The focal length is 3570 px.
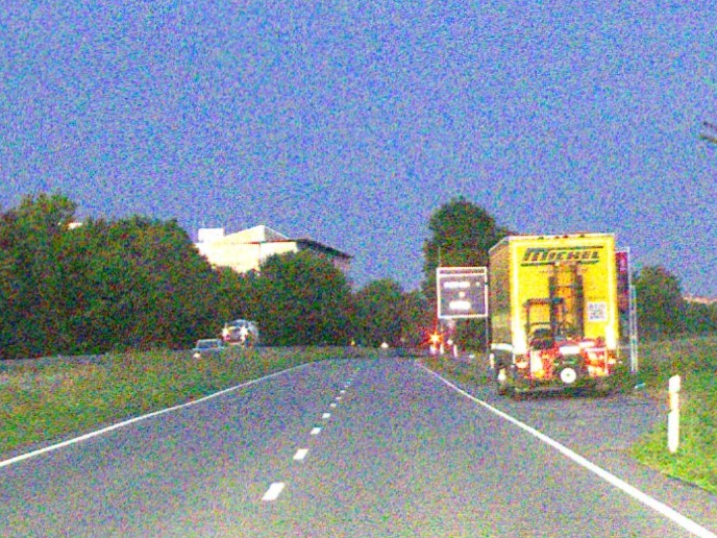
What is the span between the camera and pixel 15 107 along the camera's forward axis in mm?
44483

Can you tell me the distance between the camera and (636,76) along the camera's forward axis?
145ft

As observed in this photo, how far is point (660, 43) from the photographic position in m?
44.0

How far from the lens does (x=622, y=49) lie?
1738 inches
